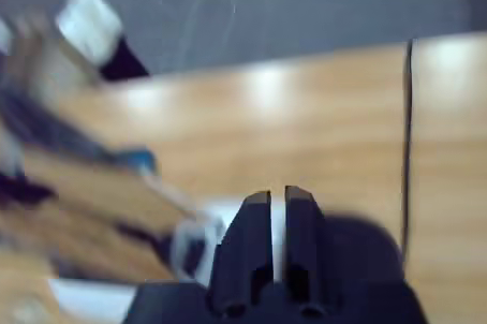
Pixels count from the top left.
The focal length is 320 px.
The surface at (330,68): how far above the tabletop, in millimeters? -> 0 millimeters
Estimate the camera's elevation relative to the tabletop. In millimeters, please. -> 403 millimeters
